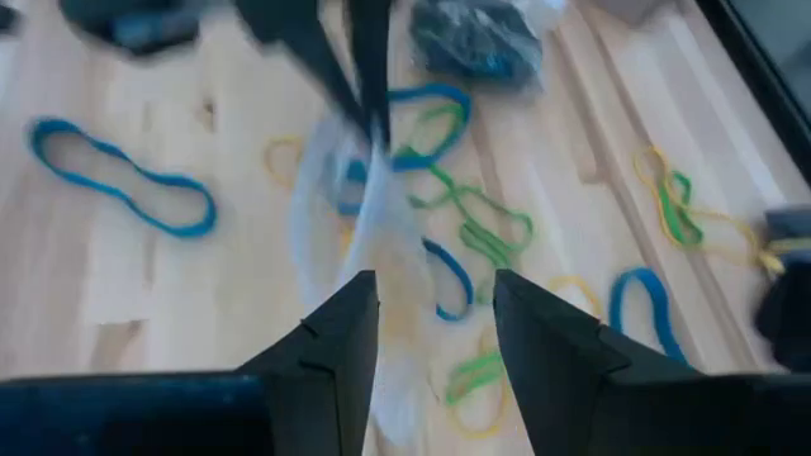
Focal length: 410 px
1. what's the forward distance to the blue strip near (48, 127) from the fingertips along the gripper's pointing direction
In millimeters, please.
Looks like 238 millimeters.
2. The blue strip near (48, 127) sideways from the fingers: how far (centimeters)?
Estimate: 29.7 centimeters left.
